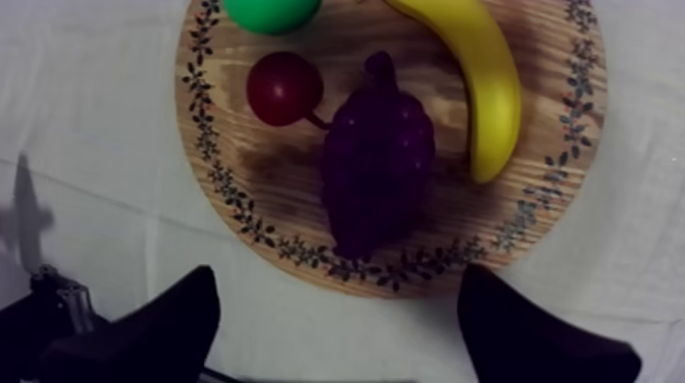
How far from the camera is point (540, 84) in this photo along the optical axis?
22.5cm

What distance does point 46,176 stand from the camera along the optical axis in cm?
35.8

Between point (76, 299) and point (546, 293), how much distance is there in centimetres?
48.0

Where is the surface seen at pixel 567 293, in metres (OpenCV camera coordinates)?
(0.156, 0.074, 0.254)

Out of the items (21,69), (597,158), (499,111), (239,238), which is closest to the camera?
(499,111)

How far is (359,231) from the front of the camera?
241mm

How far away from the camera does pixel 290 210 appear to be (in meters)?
0.281

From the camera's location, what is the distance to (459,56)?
0.705ft

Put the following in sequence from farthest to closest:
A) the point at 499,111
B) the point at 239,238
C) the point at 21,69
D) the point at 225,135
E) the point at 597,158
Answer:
the point at 21,69, the point at 239,238, the point at 225,135, the point at 597,158, the point at 499,111

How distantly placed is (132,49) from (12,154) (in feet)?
0.897

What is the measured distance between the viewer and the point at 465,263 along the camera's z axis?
10.04 inches

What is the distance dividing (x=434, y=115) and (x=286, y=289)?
6.80 inches

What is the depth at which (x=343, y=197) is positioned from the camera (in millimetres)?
231

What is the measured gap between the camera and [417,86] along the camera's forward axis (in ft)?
0.817

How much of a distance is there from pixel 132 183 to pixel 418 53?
27.0 cm

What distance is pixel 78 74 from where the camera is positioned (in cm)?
31.6

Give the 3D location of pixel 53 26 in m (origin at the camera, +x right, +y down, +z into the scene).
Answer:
(-0.331, -0.183, 0.316)

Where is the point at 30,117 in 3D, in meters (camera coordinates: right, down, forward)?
(-0.385, -0.090, 0.349)

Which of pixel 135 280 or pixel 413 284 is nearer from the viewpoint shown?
pixel 413 284

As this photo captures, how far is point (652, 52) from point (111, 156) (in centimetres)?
45.9

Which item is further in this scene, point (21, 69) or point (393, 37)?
point (21, 69)

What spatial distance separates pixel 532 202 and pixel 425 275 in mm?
87

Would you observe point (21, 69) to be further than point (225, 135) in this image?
Yes
